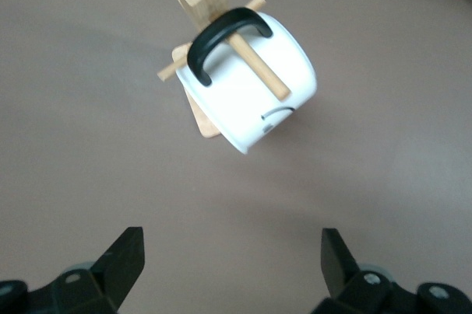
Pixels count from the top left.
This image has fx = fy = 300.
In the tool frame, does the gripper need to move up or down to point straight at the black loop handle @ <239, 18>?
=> up
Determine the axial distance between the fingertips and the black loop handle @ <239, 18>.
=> 46 millimeters
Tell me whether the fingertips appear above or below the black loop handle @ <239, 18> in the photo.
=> below
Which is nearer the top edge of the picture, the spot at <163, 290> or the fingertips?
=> the fingertips
